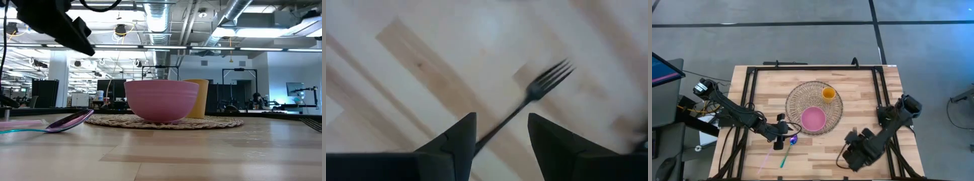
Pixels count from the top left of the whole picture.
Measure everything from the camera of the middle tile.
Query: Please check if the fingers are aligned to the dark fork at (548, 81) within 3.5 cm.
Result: no
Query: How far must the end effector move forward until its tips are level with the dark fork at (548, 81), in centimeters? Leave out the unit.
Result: 12.0
